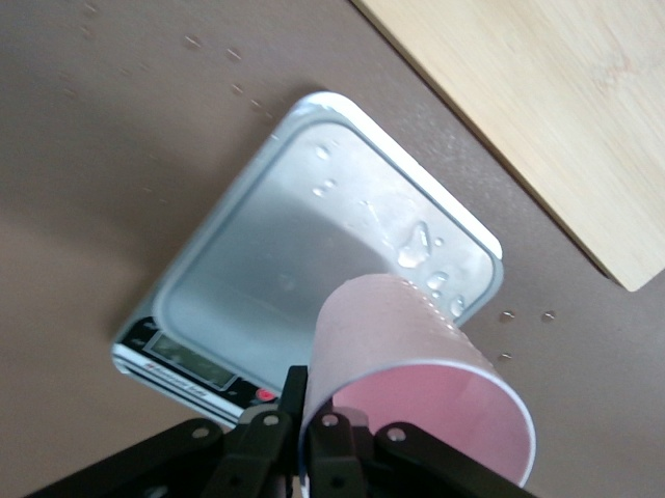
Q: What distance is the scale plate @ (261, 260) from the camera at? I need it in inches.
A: I'd say 7.9 inches.
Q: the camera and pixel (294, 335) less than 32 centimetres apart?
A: yes
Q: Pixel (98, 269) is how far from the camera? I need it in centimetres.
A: Its depth is about 23.3 centimetres.
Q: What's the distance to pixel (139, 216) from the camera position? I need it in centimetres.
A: That's 22.3 centimetres.
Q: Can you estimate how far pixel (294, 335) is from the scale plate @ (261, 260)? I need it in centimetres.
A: That's roughly 4.8 centimetres.
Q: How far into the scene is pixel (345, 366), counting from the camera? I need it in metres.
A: The camera is 0.125 metres from pixel (345, 366).
